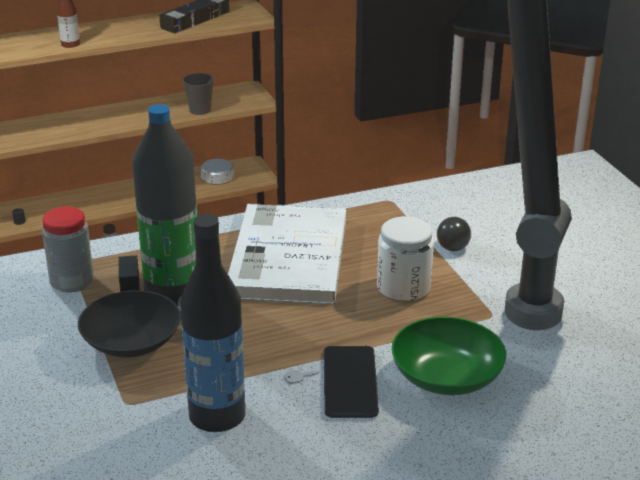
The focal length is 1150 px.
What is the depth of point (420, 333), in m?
1.650
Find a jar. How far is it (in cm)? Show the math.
Position in the image: (405, 259)
Edges: (404, 301), (407, 217)
Size in the image = sqrt((407 - 404)^2 + (301 - 217)^2) = 84 px
Physical size ≈ 12.8 cm
Distance from the camera = focal length * physical size / size in the image = 1150 * 12.8 / 84 = 175.2 cm
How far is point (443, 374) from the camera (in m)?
1.605
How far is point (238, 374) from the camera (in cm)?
148.0
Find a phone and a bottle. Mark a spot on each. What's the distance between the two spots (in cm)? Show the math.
Phone: at (350, 382), depth ≈ 158.2 cm
Bottle: at (212, 336), depth ≈ 142.5 cm
Offset in the image plane ≈ 19.1 cm
Depth offset = 158.2 - 142.5 = 15.7 cm
Distance = sqrt(offset in the image plane^2 + depth offset^2) = sqrt(19.1^2 + 15.7^2) = 24.7 cm
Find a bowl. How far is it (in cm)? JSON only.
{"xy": [129, 323], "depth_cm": 170.3}
